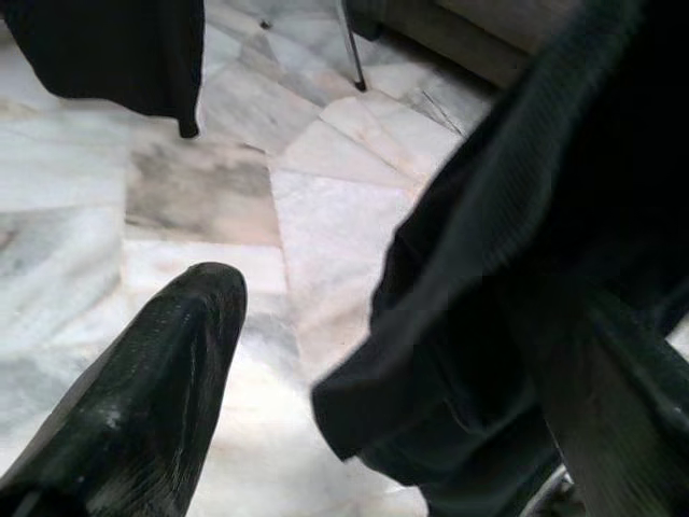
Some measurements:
depth to pixel (393, 96): 128.8 cm
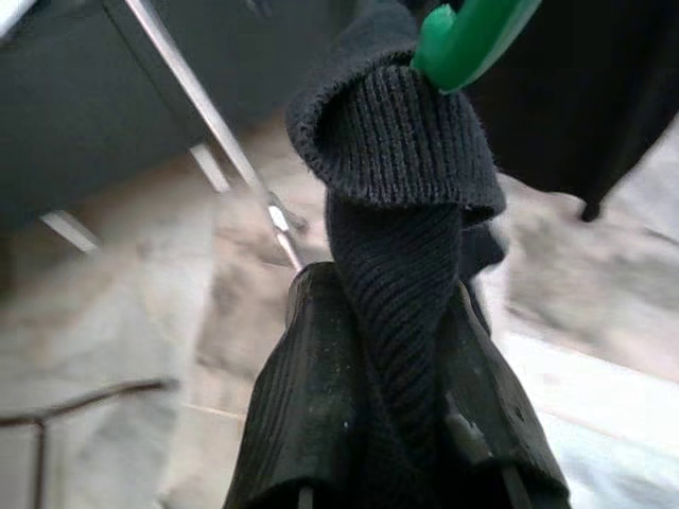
depth to pixel (206, 471): 77.4 cm
